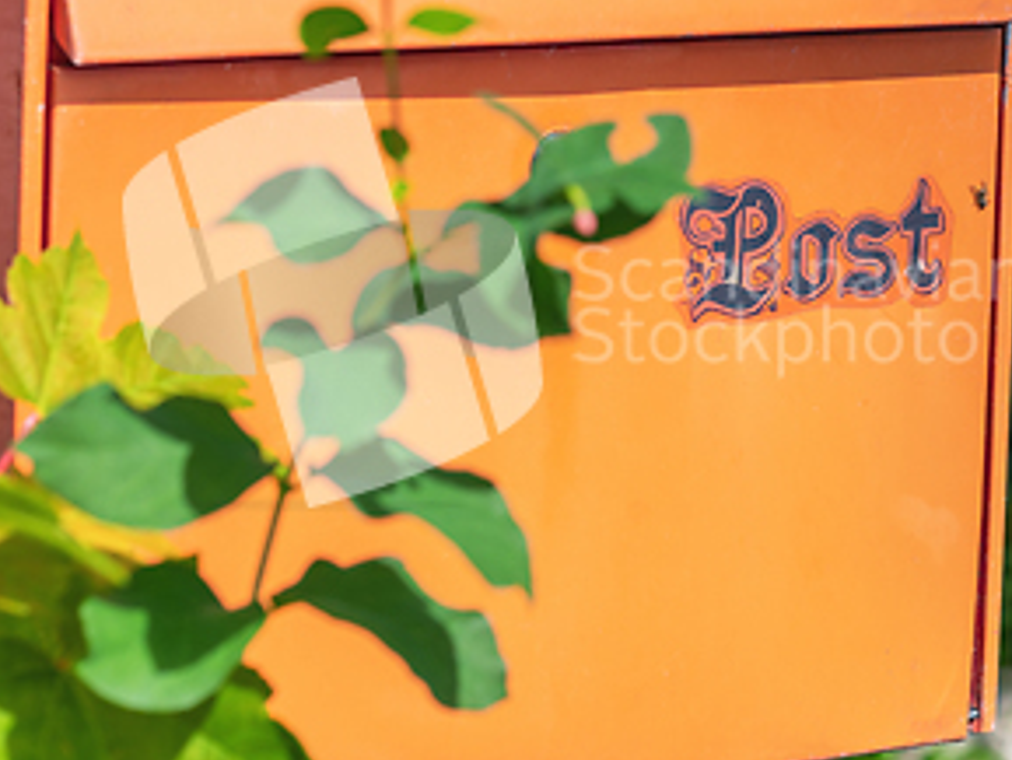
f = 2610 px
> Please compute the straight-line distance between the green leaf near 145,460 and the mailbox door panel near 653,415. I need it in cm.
27.6 centimeters
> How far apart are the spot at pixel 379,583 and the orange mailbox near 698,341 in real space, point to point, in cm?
23.1 centimeters
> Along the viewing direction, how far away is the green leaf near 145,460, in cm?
66.6 centimeters
